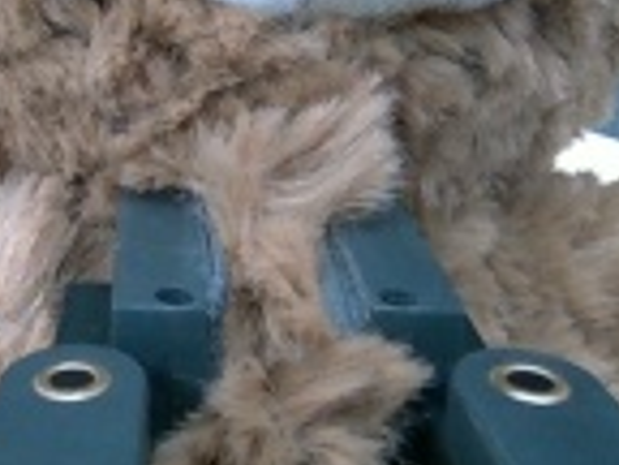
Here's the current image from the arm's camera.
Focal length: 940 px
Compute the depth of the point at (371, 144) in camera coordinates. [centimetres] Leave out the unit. 9.4
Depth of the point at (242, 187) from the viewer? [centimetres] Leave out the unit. 9.1
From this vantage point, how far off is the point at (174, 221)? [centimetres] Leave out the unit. 9.1
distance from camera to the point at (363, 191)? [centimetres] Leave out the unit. 9.4
